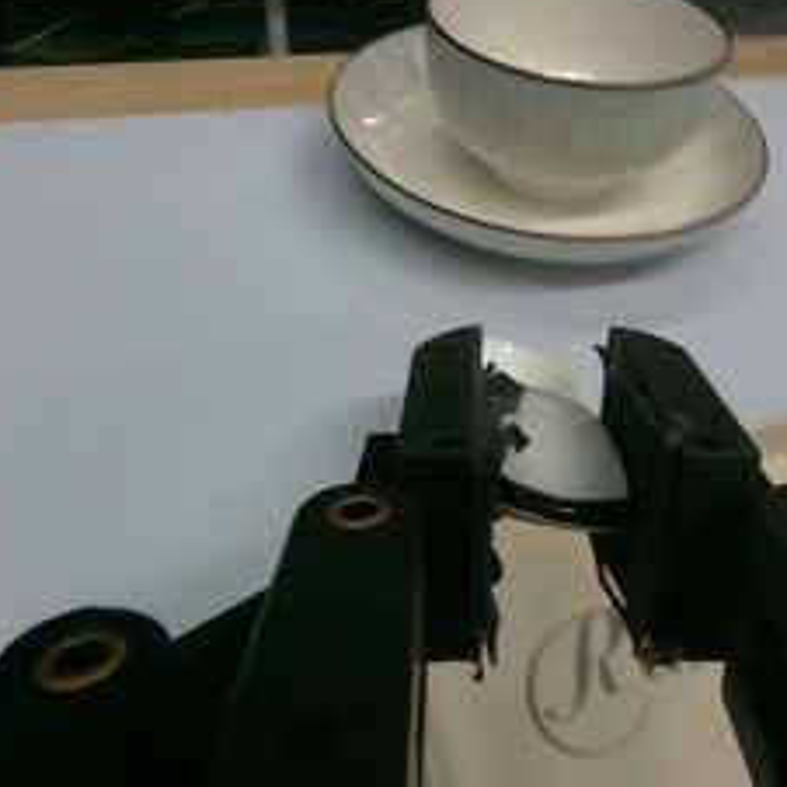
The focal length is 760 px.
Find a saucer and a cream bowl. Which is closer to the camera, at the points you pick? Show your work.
Saucer: at (531, 238), depth ≈ 25.5 cm
Cream bowl: at (579, 57), depth ≈ 32.7 cm
Compare the depths: 25.5 < 32.7
Closer: saucer
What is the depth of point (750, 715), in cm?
7.3
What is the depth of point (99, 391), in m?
0.231
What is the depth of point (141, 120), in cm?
33.8
